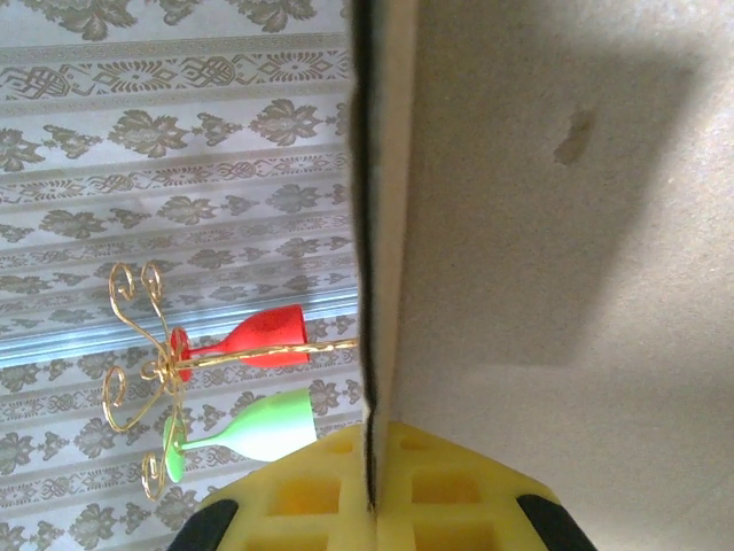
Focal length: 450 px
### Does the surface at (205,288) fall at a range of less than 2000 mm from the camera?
yes

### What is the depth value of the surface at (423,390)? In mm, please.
128

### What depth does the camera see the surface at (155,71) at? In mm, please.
374

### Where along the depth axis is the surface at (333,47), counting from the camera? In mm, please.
386

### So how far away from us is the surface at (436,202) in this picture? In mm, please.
92

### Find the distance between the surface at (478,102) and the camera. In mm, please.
83

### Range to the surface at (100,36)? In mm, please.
337

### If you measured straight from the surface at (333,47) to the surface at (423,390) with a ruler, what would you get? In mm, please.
349

